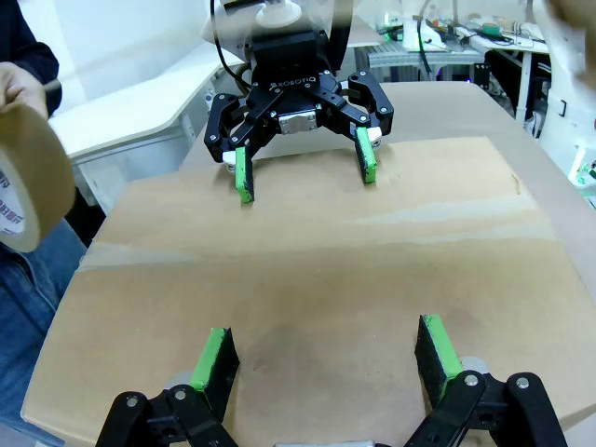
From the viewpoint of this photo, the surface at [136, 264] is 22.0 cm away.
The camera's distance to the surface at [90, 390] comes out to 14.5 cm.
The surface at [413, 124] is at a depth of 52.0 cm.
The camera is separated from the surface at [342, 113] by 25.2 cm.
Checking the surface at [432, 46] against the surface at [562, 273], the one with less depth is the surface at [562, 273].
